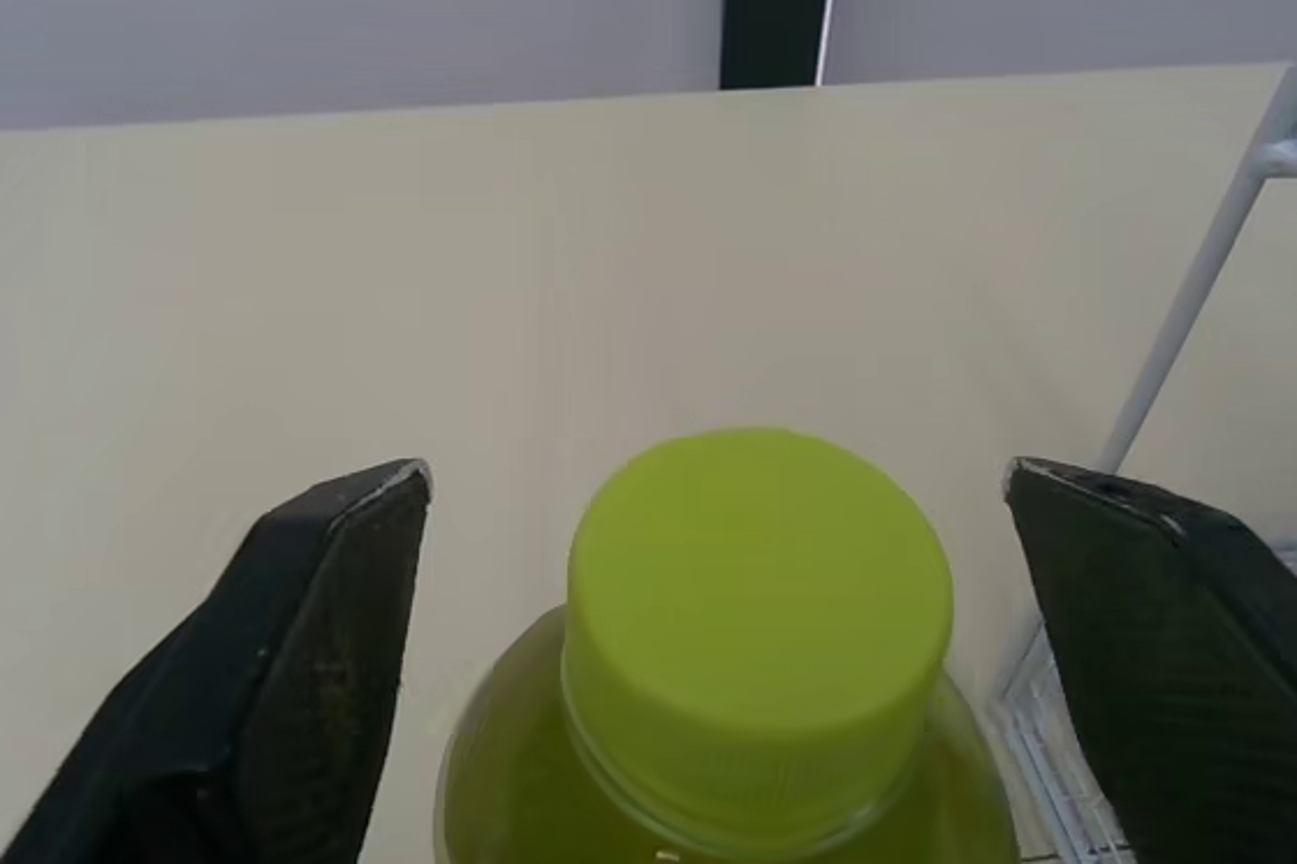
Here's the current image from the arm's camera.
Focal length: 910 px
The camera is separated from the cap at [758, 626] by 6.2 cm.
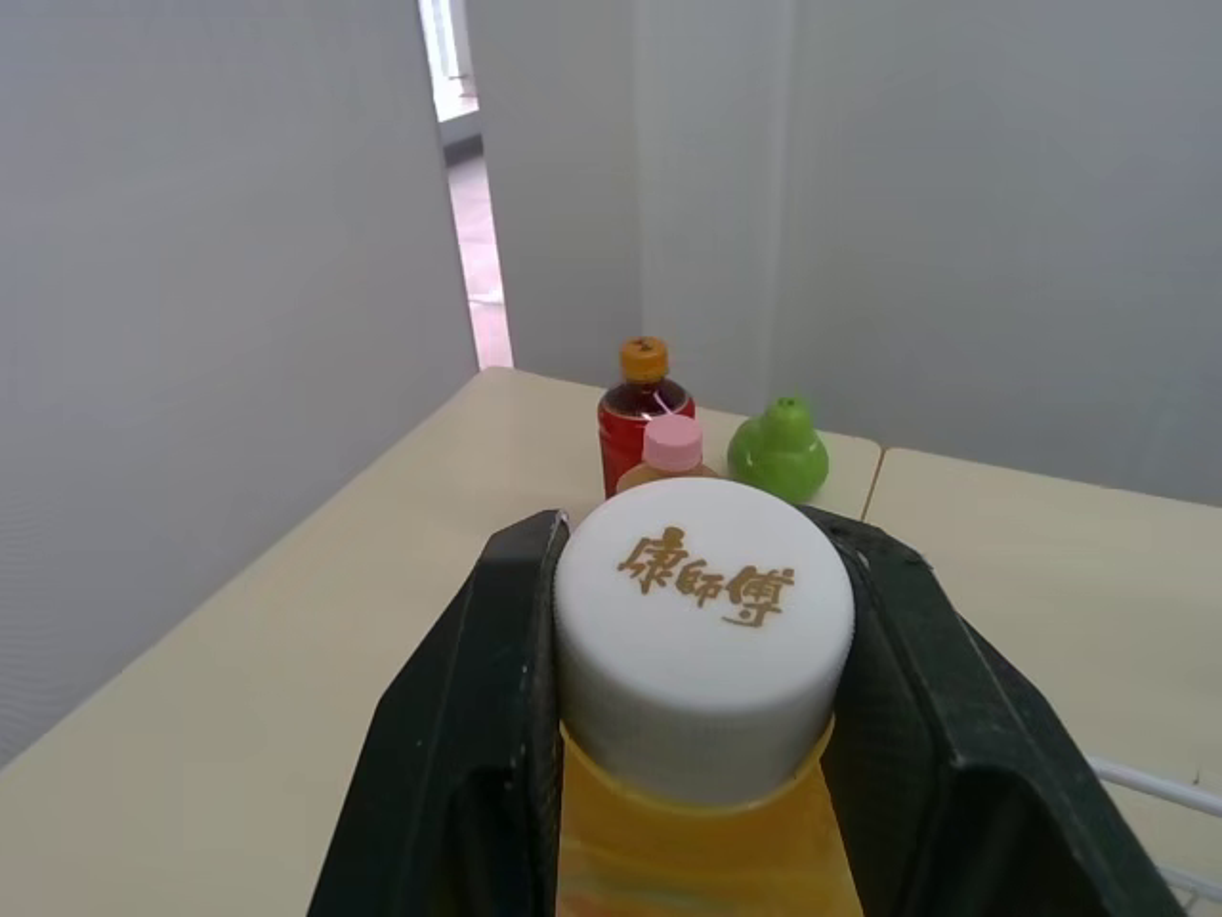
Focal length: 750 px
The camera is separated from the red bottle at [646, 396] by 45.8 cm.
